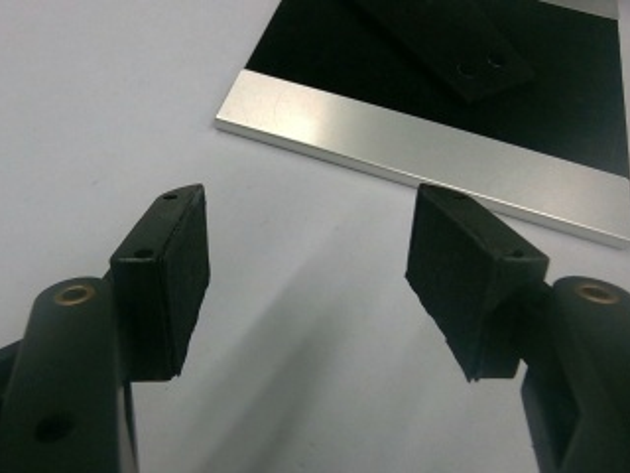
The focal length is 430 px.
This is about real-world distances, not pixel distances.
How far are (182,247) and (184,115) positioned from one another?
0.341 ft

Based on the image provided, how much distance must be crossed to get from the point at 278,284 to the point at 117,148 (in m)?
0.08

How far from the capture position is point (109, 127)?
164 mm

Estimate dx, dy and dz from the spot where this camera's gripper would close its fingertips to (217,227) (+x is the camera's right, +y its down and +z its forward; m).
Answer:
(-0.031, 0.001, 0.041)

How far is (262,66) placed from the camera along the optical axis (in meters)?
0.19

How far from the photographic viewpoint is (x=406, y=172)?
16.9 cm

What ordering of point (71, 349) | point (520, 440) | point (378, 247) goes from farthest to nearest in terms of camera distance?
point (378, 247) → point (520, 440) → point (71, 349)

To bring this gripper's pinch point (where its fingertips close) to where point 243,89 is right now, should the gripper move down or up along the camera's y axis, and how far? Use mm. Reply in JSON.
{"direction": "up", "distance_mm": 57}

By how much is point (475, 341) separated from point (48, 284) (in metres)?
0.13

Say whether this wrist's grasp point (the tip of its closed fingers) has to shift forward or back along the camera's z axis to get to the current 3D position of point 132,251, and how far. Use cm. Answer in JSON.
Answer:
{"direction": "back", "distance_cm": 3.3}

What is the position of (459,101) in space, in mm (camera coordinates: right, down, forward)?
(63, -59, 192)

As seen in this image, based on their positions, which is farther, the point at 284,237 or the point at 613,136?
the point at 613,136

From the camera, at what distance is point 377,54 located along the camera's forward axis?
0.20m

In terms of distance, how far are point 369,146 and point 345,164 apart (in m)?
0.01

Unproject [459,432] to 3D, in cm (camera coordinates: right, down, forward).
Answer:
(4.2, 5.8, 12.8)

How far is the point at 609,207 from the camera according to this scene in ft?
0.57

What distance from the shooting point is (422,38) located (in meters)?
0.20

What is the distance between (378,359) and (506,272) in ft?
0.22

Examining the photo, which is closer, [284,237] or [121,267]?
[121,267]

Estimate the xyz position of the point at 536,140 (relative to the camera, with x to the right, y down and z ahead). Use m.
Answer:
(0.093, -0.040, 0.187)

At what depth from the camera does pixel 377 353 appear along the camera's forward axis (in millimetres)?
136

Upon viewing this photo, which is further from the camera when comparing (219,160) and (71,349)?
(219,160)

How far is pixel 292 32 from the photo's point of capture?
0.20m

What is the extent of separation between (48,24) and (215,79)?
0.09 meters

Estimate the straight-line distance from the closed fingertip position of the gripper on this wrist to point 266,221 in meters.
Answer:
0.05

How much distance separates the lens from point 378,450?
0.12m

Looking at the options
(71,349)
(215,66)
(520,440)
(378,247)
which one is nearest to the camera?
(71,349)
